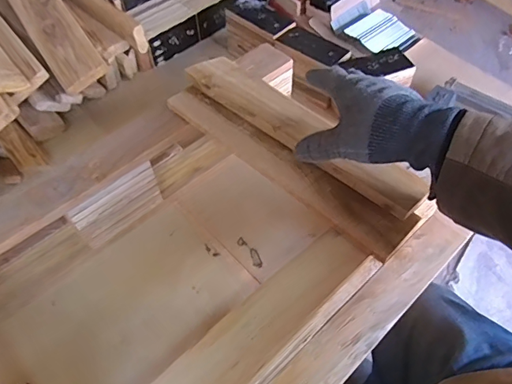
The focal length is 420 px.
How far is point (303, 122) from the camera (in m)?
0.52
